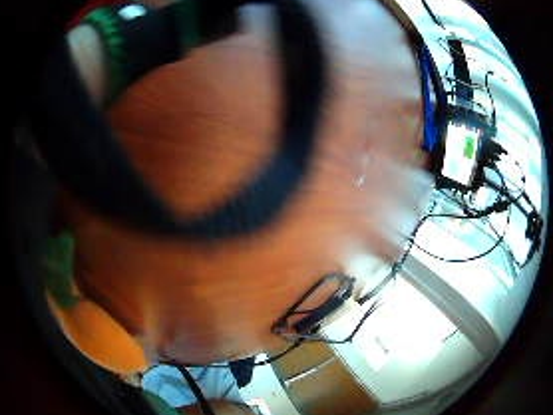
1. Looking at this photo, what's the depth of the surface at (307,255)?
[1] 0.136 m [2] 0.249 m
1
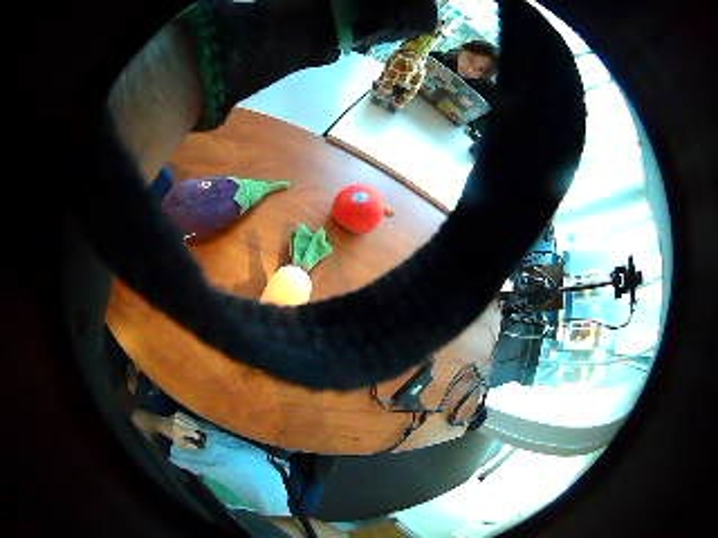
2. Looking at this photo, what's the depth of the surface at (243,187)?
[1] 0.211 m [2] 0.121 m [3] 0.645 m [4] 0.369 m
1
